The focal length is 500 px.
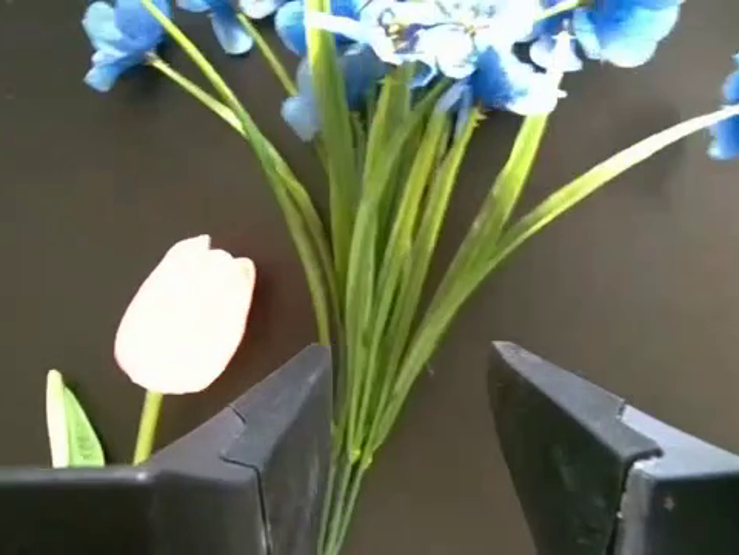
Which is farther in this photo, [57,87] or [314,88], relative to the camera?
[57,87]

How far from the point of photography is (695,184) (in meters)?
0.156

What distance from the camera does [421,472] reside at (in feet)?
0.528

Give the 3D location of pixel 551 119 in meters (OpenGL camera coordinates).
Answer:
(0.058, 0.051, -0.160)

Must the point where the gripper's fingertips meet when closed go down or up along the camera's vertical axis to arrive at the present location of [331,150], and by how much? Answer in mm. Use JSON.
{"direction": "up", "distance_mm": 54}

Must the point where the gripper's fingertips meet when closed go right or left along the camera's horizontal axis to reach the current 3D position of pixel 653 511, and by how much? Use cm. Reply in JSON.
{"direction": "right", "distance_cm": 2.1}

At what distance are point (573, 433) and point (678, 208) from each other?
4.63 inches

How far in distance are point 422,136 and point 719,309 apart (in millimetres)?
107

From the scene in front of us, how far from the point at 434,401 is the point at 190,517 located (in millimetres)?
129

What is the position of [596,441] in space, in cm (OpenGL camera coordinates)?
(3.0, -2.1, -6.5)

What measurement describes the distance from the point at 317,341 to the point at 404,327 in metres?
0.032

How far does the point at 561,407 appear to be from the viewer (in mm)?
74

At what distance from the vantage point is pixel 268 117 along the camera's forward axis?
0.168 metres

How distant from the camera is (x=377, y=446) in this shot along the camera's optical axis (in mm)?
160

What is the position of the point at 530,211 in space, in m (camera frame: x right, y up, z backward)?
(0.051, 0.021, -0.159)

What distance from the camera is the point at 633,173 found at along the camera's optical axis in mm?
158

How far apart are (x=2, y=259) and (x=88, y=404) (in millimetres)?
61

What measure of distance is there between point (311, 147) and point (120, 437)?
0.118 m

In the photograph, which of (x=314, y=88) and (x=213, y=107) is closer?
(x=314, y=88)

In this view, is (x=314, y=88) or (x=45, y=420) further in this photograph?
(x=45, y=420)

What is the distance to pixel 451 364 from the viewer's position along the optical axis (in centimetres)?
16.1

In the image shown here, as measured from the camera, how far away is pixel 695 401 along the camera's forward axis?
15.4cm

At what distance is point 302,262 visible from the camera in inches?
6.54

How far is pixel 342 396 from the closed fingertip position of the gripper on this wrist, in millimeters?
50

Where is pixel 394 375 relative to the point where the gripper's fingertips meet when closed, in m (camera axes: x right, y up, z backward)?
(-0.003, -0.011, -0.045)
